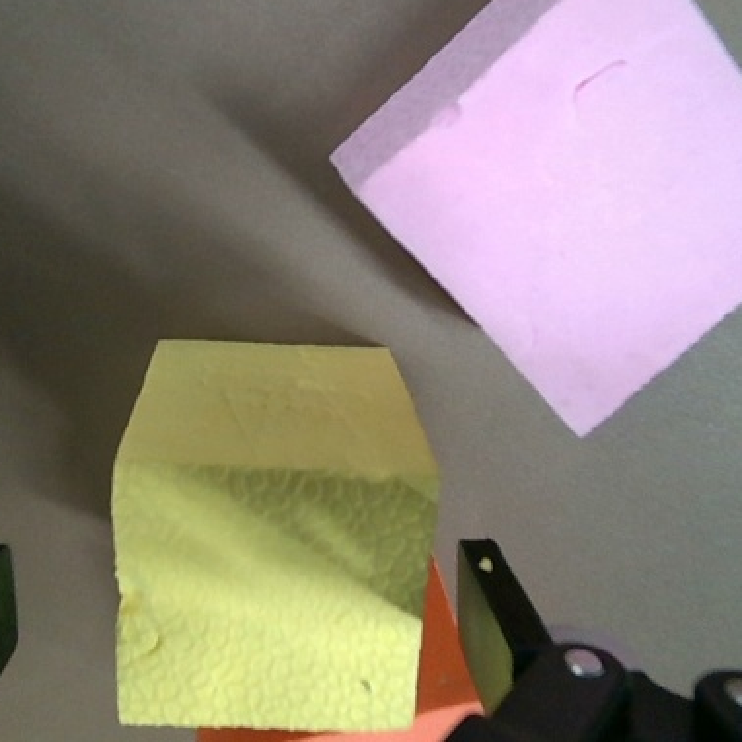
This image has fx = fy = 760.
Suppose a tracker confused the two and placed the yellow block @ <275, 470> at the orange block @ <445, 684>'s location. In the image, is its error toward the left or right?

right

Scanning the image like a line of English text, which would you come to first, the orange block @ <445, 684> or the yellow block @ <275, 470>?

the yellow block

